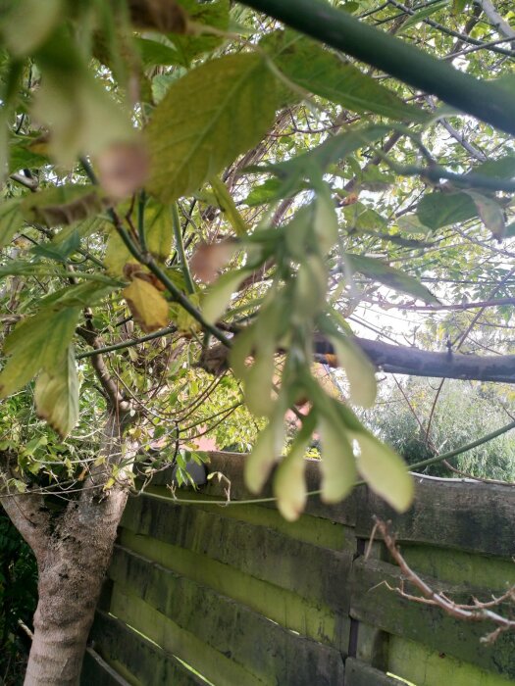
Judging by the image, how wide do you think the yellowing leaf at (211, 125) is? Answer: 45 mm
length the large green leaf at (336, 78) please Answer: 90 mm
In terms of depth, which comes first from the camera: the thin stalk at (181, 250) or the yellowing leaf at (211, 125)? Answer: the yellowing leaf
